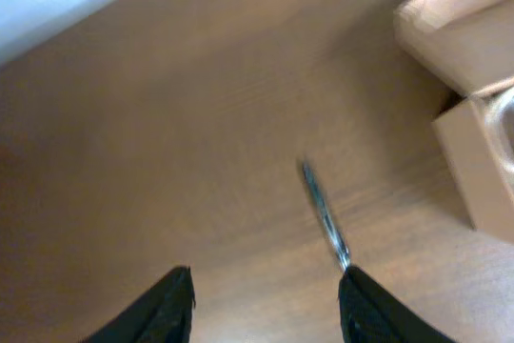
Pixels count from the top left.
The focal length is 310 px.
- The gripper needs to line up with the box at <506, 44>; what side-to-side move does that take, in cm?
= right 21.1
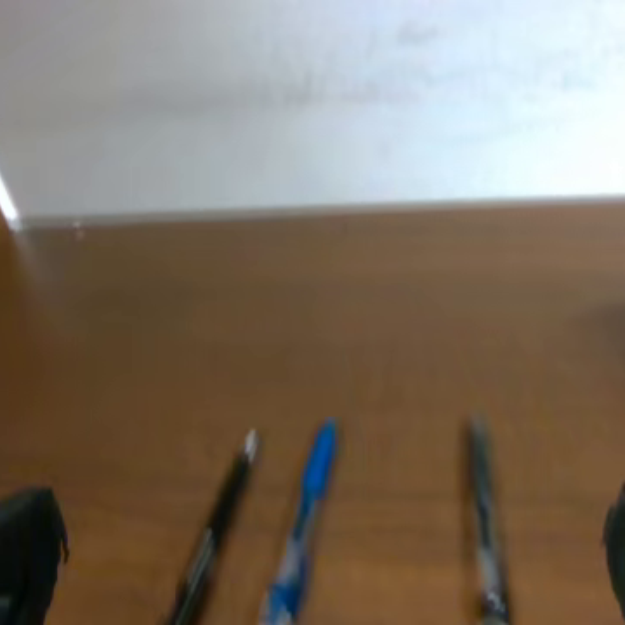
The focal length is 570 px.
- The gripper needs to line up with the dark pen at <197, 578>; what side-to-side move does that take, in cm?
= left 7.1
